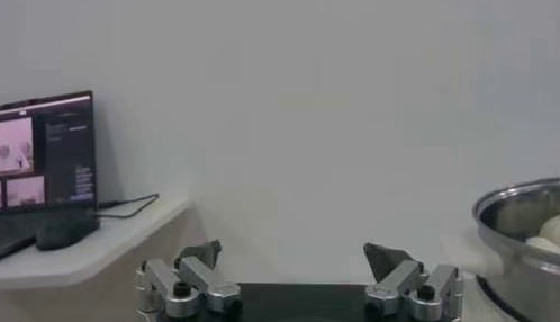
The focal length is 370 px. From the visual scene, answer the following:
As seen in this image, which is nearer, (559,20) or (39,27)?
(559,20)

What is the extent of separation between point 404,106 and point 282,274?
0.415m

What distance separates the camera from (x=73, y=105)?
0.787 metres

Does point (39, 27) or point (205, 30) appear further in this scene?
point (39, 27)

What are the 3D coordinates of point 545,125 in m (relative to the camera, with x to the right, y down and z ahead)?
(0.477, -0.063, 0.657)

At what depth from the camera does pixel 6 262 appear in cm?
51.9

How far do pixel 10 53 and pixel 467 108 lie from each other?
0.983 metres

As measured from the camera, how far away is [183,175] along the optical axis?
2.592ft

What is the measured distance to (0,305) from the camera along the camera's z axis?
914 mm

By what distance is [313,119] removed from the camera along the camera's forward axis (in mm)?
730

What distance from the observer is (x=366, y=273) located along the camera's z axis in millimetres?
743

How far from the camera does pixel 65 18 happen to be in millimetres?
800

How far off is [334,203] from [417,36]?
1.150 feet

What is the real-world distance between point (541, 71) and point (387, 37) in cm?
27.5

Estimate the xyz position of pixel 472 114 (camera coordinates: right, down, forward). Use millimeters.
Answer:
(355, -86, 677)

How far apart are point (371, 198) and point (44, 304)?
81.7 centimetres

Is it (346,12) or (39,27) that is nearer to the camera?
(346,12)

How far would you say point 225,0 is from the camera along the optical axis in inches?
28.93

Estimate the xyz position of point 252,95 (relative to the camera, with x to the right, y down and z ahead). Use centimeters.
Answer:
(-5.6, -13.2, 74.6)

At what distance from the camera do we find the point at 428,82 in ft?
2.244

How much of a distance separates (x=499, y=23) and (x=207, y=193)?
0.642m
